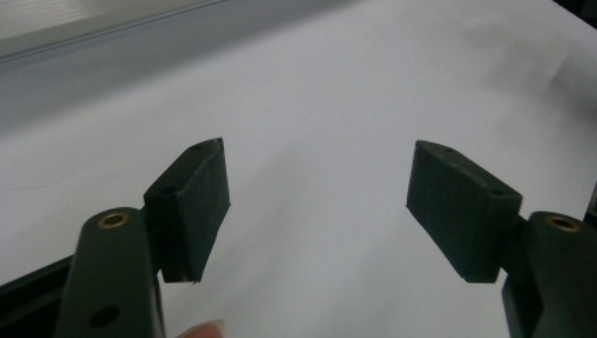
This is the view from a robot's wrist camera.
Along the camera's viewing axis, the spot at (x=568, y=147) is 27.6 cm out.
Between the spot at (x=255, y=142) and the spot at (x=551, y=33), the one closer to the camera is the spot at (x=255, y=142).
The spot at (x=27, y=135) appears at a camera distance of 14.9 cm.
